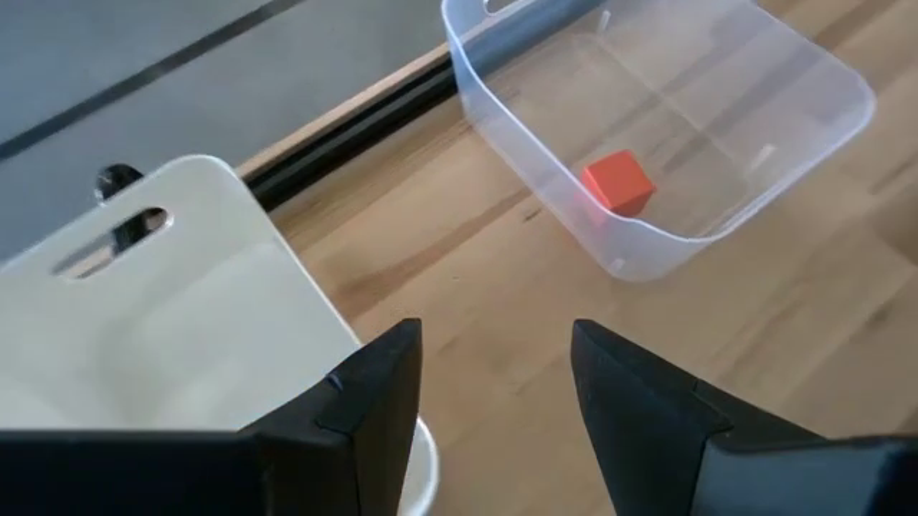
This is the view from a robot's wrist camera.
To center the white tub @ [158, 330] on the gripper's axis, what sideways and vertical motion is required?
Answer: Left by 189 millimetres, down by 74 millimetres
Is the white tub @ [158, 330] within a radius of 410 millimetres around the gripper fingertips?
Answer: Yes
